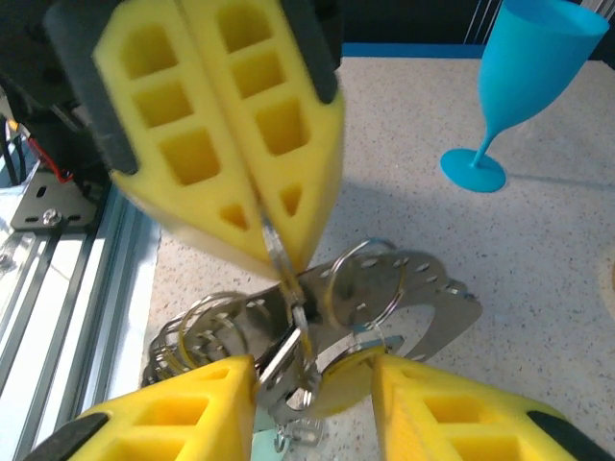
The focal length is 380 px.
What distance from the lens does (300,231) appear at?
0.256 ft

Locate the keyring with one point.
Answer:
(385, 297)

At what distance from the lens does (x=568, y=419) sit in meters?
0.261

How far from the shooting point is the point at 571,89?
1.900ft

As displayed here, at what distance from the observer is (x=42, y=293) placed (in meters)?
0.293

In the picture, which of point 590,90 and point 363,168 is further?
point 590,90

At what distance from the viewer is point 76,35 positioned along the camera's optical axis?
7.7 centimetres

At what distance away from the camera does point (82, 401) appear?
249mm

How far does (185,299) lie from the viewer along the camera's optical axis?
299 mm

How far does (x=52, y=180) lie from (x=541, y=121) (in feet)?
1.956

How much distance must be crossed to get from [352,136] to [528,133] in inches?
9.39

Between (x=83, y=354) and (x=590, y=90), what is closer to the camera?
(x=83, y=354)

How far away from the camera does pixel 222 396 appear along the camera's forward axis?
7.0 centimetres

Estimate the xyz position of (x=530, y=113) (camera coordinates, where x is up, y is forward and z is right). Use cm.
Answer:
(11.0, 34.1, 20.3)

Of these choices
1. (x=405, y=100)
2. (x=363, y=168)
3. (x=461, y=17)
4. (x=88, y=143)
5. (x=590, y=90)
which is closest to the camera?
(x=88, y=143)

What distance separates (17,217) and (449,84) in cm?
56.1

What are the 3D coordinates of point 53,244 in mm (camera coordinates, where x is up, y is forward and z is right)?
(-9, 323, -221)

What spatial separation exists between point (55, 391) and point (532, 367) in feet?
1.122
